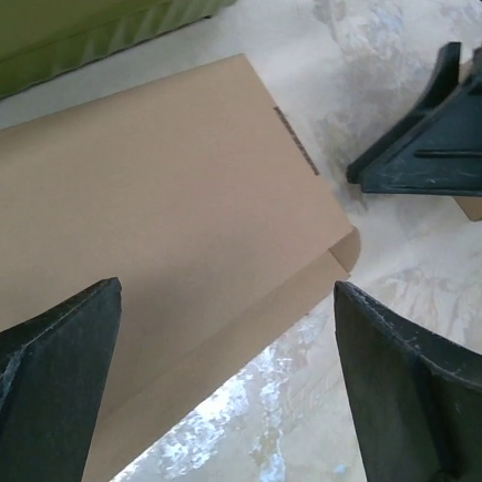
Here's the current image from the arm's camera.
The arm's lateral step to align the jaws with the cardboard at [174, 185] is 30 mm left.
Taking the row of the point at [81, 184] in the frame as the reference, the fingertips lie below it.
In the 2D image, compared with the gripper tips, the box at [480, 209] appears higher.
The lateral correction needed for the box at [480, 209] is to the right.
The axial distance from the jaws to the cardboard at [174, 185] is 80 mm.
